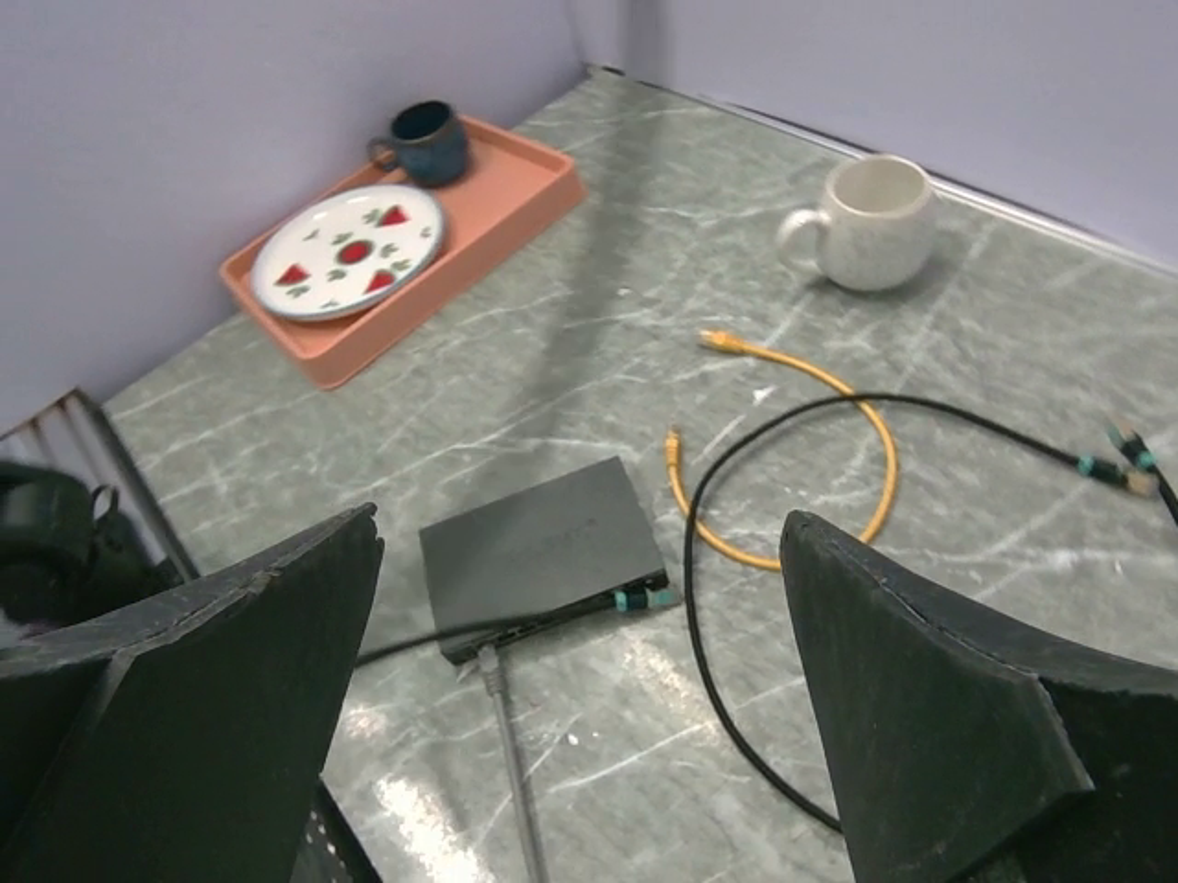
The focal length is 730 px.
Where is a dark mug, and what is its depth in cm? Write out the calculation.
Location: (427, 146)
Edge pixels: (395, 117), (453, 179)
Apparent size = √((453 - 395)² + (179 - 117)²) = 85 px
Physical size ≈ 9.4 cm
Depth = focal length · physical size / apparent size = 730 · 9.4 / 85 = 80.7 cm
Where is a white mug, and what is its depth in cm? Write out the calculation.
Location: (873, 219)
Edge pixels: (837, 282), (891, 157)
Apparent size = √((891 - 837)² + (282 - 157)²) = 136 px
Physical size ≈ 10.7 cm
Depth = focal length · physical size / apparent size = 730 · 10.7 / 136 = 57.4 cm
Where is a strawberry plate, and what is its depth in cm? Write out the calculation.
Location: (345, 252)
Edge pixels: (254, 294), (443, 211)
Apparent size = √((443 - 254)² + (294 - 211)²) = 206 px
Physical size ≈ 20.8 cm
Depth = focal length · physical size / apparent size = 730 · 20.8 / 206 = 73.7 cm
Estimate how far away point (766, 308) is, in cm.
63.2
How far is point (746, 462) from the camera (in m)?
0.55
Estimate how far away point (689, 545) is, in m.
0.50
